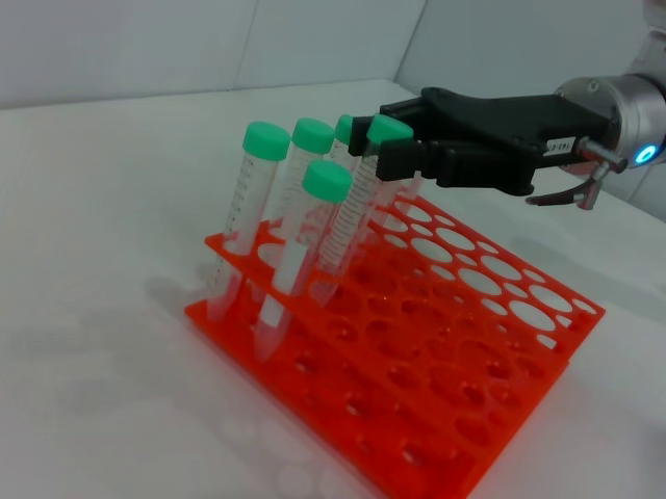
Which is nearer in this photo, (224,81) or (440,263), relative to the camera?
(440,263)

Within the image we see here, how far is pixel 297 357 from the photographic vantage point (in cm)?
34.3

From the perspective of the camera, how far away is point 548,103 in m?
0.356

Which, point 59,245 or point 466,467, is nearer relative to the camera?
point 466,467

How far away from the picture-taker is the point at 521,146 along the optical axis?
30.3cm

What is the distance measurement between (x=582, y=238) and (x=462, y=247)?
0.318 m

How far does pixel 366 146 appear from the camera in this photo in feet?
1.062

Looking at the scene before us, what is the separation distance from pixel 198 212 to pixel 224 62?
27.2 cm

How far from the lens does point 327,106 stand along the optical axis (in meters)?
0.780

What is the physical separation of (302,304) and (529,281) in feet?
0.612

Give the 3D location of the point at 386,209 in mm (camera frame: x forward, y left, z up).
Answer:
(434, -42, 30)

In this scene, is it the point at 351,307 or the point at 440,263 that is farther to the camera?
the point at 440,263

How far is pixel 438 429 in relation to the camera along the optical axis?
0.273m

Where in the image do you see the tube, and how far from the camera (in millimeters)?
(348, 222), 322 millimeters

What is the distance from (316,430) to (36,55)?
0.362 m

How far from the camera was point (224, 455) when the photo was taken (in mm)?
283

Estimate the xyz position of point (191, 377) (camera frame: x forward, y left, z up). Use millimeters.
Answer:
(316, 66, -62)

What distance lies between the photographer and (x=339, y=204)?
0.288m
